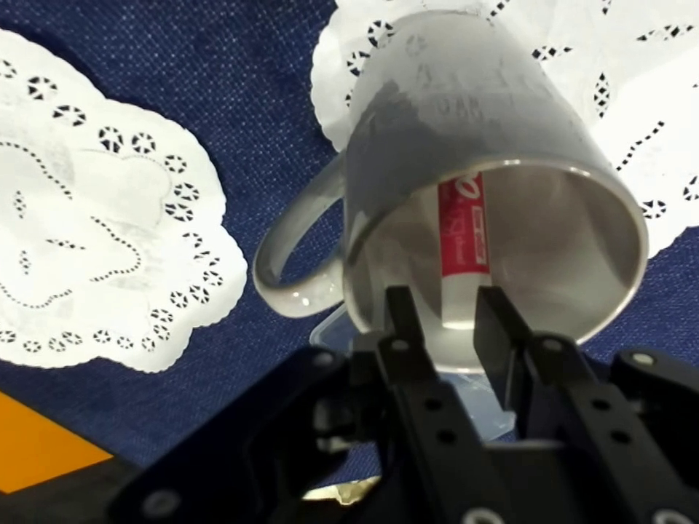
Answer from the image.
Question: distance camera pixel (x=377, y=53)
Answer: 21.9 centimetres

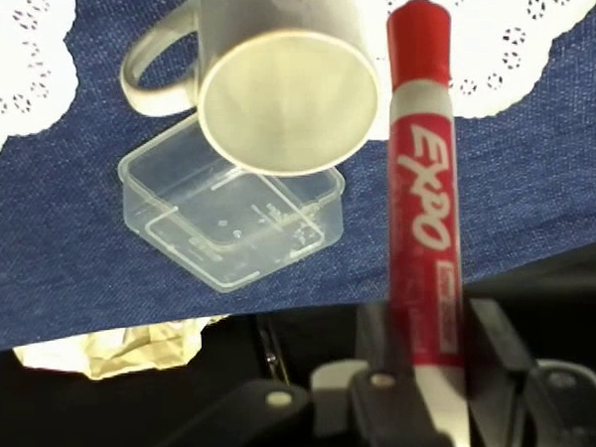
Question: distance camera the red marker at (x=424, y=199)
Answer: 18.2 centimetres

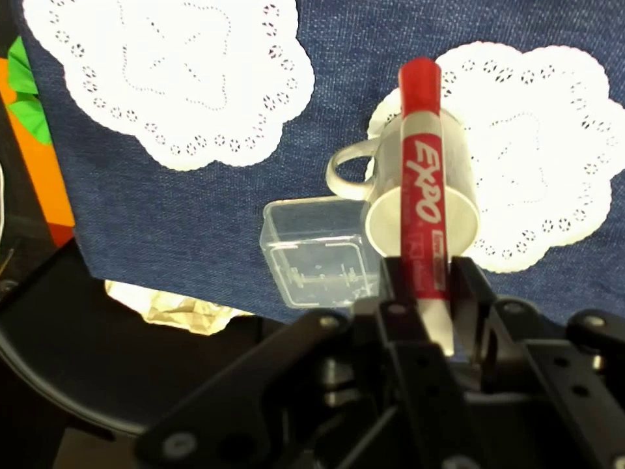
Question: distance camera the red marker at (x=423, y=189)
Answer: 18.1 centimetres

